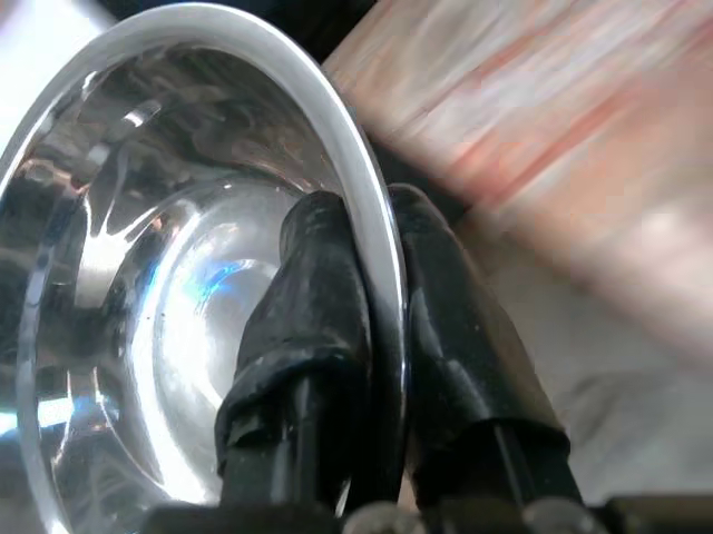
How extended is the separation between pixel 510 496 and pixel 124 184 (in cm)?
13.4

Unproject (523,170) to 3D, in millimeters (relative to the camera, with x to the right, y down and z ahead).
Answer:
(93, -51, 251)

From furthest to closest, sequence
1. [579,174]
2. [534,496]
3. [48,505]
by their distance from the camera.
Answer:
[579,174]
[48,505]
[534,496]

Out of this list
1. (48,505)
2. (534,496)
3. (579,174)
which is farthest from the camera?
(579,174)

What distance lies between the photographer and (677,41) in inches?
8.97

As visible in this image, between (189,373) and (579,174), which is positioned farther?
(579,174)

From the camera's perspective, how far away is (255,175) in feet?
0.42

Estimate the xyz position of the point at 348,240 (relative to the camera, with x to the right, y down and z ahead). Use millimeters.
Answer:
(-1, -3, 67)

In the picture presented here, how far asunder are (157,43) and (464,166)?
0.728 ft

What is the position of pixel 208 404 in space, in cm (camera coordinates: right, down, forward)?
(-4.5, 4.3, 13.6)

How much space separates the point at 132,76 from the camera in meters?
0.11

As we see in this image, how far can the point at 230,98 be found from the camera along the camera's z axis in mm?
110

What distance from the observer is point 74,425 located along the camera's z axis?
0.480 feet

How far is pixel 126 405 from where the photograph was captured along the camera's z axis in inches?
5.85

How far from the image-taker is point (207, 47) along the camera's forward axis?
0.09 metres

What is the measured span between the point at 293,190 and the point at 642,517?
0.324 ft

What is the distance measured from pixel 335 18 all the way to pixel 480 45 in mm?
484

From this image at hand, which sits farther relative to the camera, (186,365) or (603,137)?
(603,137)

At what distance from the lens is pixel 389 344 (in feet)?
0.20

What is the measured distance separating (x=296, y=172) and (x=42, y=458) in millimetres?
121

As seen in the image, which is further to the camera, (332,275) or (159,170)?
(159,170)

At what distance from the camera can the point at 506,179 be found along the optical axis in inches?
10.13
